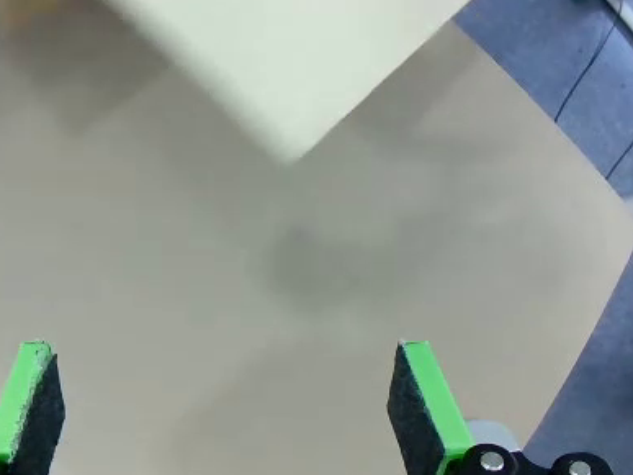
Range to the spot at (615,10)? 1.665 m
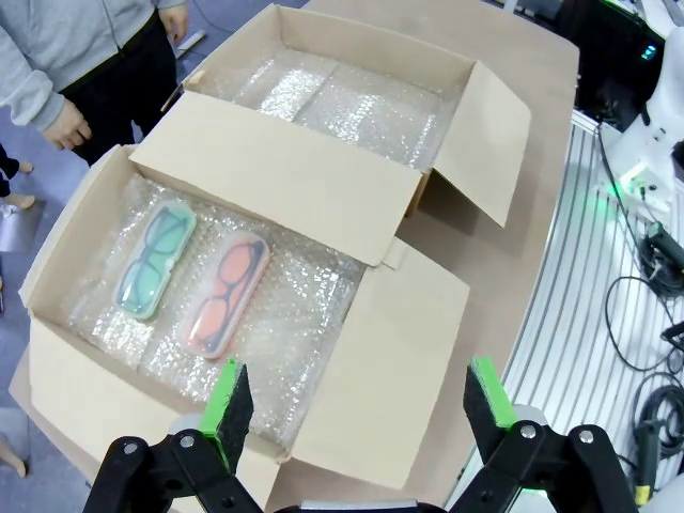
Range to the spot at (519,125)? 0.517 m
